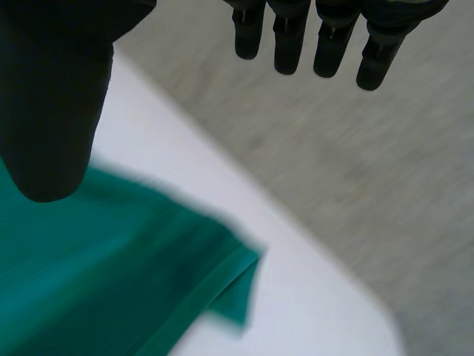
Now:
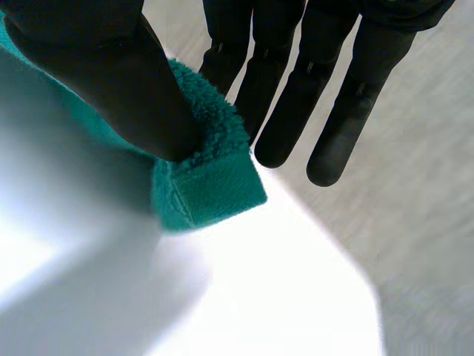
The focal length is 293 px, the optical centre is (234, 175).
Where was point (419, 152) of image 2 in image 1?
[422, 174]
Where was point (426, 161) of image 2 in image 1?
[430, 182]
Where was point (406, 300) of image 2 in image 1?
[426, 326]
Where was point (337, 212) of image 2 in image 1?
[345, 239]
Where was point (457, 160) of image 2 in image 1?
[460, 180]
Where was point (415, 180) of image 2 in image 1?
[420, 202]
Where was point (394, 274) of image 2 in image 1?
[410, 299]
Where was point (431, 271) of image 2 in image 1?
[448, 294]
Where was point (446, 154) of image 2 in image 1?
[449, 175]
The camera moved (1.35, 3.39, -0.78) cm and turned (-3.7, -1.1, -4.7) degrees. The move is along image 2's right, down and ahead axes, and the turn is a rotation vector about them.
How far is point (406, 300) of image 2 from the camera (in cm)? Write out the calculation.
Same point in image 1: (426, 326)
Lens distortion: small
Without the rotation = (426, 326) rotated by (3.7, 1.1, 4.7) degrees = (416, 319)
Shift in y = 319 - 300 = 19 px
Pixels from centre = 319 - 175 = 144 px
Depth = (focal length × move down - pixels from centre × move ahead) / shift = (293 × 3.39 - 144 × (-0.78)) / 19 = (993.27 - (-112.32)) / 19 = 1105.59 / 19 = 58.2 cm
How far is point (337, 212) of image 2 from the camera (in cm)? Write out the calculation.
Same point in image 1: (345, 239)
Lens distortion: small
Without the rotation = (345, 239) rotated by (3.7, 1.1, 4.7) degrees = (345, 229)
Shift in y = 229 - 212 = 17 px
Pixels from centre = 229 - 175 = 54 px
Depth = (focal length × move down - pixels from centre × move ahead) / shift = (293 × 3.39 - 54 × (-0.78)) / 17 = (993.27 - (-42.12)) / 17 = 1035.39 / 17 = 60.9 cm
